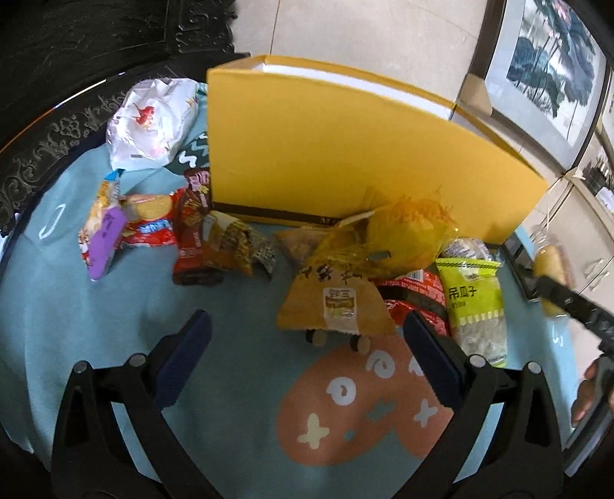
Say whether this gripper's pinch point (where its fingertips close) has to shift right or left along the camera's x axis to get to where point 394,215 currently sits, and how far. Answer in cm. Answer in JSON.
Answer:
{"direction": "right", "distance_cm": 4.9}

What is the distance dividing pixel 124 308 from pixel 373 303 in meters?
0.162

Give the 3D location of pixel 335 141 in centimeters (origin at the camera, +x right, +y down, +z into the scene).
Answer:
(1.8, -6.6, 13.9)

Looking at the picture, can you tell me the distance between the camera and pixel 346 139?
138mm

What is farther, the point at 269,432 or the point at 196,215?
the point at 196,215

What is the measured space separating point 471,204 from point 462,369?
16.4 cm

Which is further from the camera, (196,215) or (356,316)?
(196,215)

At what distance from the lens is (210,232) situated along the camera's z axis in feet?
0.427

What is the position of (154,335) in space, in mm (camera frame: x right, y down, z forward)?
(-95, 57, 118)

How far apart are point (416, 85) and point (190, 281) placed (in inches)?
23.69

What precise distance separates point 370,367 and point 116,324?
17.0cm

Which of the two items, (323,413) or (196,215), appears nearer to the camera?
(323,413)

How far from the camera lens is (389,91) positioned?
0.287 m

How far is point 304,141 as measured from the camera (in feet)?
0.458

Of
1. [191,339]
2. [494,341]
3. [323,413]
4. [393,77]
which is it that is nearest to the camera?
[191,339]

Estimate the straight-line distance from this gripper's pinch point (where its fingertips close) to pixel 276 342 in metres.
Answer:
0.031

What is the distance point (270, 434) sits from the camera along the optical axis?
96 mm

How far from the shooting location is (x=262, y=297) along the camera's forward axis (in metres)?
0.152

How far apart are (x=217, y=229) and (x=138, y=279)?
7.9 centimetres

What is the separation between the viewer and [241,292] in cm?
15.2

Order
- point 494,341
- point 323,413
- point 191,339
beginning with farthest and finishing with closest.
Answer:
point 494,341 → point 323,413 → point 191,339

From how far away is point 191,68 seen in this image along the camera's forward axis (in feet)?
1.120

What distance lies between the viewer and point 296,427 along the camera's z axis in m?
0.101

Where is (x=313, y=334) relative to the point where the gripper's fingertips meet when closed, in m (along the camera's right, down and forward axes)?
(0.005, 0.022, 0.011)

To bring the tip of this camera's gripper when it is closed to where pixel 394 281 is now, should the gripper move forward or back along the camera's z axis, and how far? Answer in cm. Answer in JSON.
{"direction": "forward", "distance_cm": 2.0}

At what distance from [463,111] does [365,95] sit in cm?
29.7

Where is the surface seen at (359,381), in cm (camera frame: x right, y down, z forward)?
(3.2, 8.4, 12.4)
